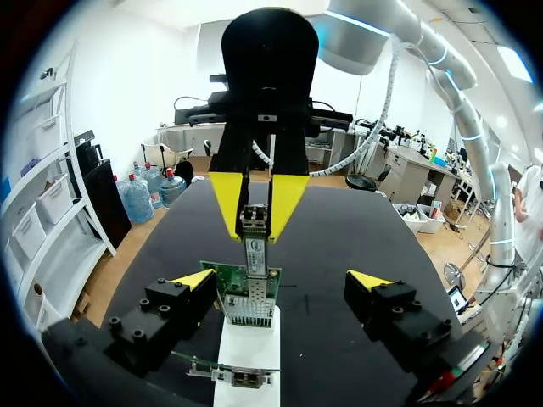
Q1. Estimate the distance from the camera to pixel (165, 163).
A1. 160.9 cm.

Q2. In this photo, does the network port at (260, 290) lie less than 31 cm from the point the shot was taken from?
A2. Yes.

Q3. From this vantage point, how far off is pixel (356, 129)?
A3. 222.2 cm.

Q4. How far from the camera would you say pixel (228, 84) is?
A4. 11.4 cm.

Q5. In the actual world, pixel (202, 78) is how far from the network port at (260, 290)?
A5. 323.0 cm.

Q6. In this picture, how far from the camera is pixel (202, 78)?
A6. 215.6 cm.

